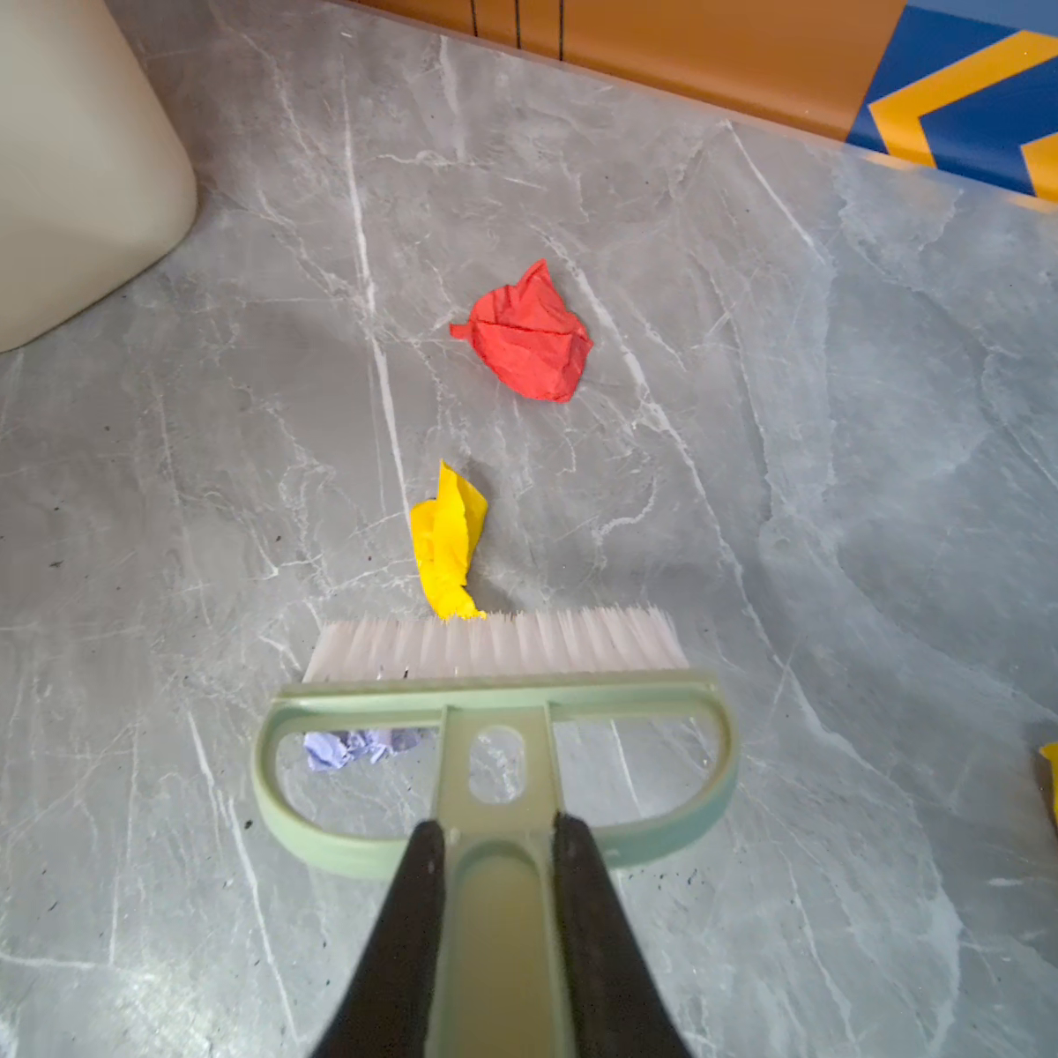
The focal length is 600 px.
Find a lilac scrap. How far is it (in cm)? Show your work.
Position in the image: (329, 758)
Edge pixels: (307, 752), (412, 747)
Apparent span = √((412 − 307)² + (752 − 747)²) = 105 px
Actual span ≈ 4.3 cm
Depth = focal length × actual span ÷ apparent span = 600 × 4.3 ÷ 105 = 24.6 cm
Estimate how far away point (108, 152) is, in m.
0.307
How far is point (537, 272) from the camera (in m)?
0.313
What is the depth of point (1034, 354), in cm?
28.6
